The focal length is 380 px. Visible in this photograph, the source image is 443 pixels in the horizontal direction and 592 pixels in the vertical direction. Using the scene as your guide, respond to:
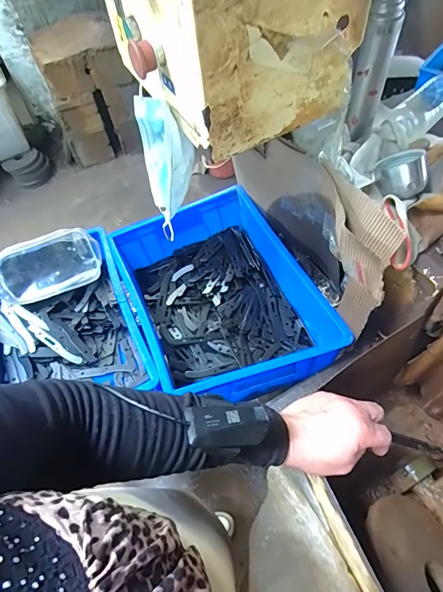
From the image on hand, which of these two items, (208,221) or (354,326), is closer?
(354,326)

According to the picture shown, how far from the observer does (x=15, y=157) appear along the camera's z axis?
6.315 feet

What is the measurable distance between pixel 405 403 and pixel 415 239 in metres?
0.30

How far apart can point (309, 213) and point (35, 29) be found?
210.2 centimetres

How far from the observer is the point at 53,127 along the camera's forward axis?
2.19 m

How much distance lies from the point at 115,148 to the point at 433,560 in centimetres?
209.5

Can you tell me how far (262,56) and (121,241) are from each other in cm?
50.6

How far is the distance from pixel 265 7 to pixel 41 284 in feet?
2.00

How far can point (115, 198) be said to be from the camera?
2.01 metres

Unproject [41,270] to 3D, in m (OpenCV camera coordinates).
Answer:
(-0.350, -0.049, 0.739)

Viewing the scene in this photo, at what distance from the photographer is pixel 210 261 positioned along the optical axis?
816 millimetres

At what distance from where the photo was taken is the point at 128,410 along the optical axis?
31.7 cm

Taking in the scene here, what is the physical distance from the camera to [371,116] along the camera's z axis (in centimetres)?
58.9

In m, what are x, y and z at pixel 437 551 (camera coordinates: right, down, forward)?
(0.264, 0.313, 0.465)

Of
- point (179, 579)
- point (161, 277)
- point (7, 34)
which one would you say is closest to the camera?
point (179, 579)

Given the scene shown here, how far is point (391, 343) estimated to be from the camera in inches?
18.98

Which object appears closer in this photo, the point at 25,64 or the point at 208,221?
the point at 208,221

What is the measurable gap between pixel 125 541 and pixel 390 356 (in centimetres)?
42.2

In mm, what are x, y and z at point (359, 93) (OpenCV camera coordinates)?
(202, -296, 556)

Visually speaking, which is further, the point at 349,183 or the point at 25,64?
the point at 25,64

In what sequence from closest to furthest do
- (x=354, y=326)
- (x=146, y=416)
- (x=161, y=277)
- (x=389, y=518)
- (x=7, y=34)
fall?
1. (x=146, y=416)
2. (x=389, y=518)
3. (x=354, y=326)
4. (x=161, y=277)
5. (x=7, y=34)

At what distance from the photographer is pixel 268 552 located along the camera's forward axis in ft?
1.80

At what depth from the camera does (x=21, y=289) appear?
733 millimetres
